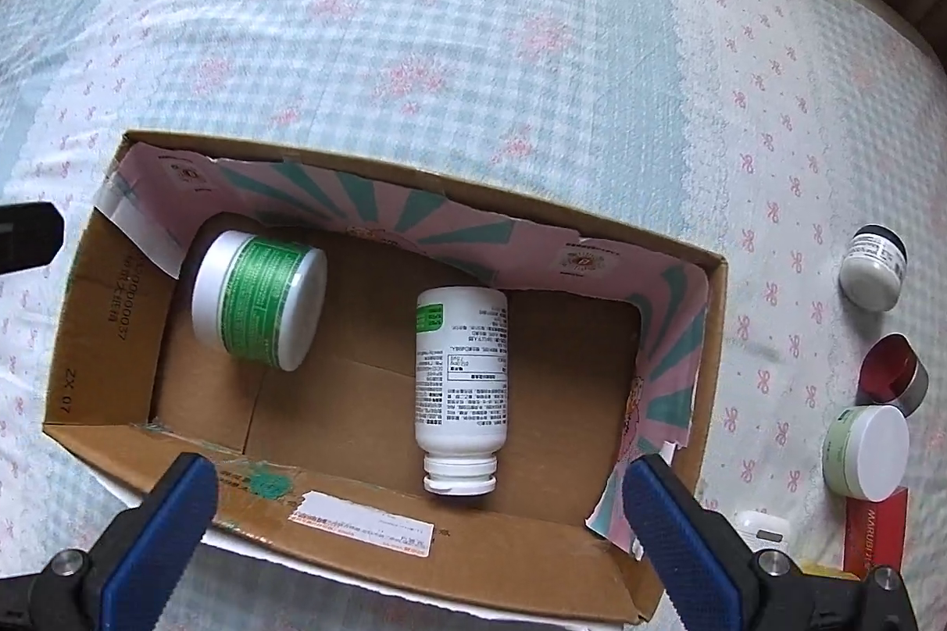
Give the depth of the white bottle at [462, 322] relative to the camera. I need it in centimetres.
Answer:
Around 23.9cm.
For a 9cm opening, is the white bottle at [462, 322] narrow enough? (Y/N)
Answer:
Y
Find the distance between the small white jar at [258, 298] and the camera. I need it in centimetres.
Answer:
It's about 22.7cm away.
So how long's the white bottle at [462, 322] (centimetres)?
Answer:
10.7cm end to end.
